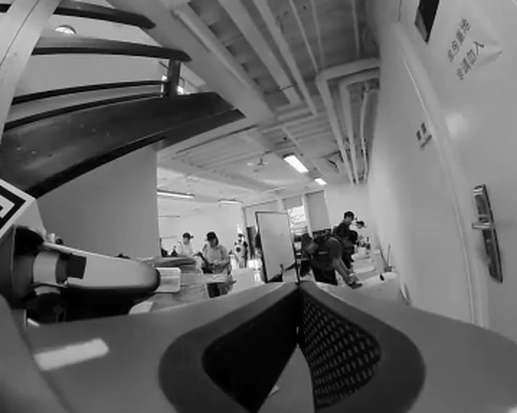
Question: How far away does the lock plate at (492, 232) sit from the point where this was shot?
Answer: 46.0 cm

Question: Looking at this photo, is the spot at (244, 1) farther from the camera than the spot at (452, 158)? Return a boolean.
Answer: True

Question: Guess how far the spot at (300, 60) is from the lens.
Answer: 166.2 cm

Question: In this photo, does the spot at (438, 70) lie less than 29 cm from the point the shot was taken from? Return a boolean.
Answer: False

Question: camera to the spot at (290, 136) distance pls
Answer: 285.8 cm

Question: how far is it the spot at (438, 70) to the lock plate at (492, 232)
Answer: 62.3 cm

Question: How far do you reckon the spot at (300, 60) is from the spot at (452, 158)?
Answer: 158.5 cm

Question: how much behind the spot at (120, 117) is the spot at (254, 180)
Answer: 341.7 cm

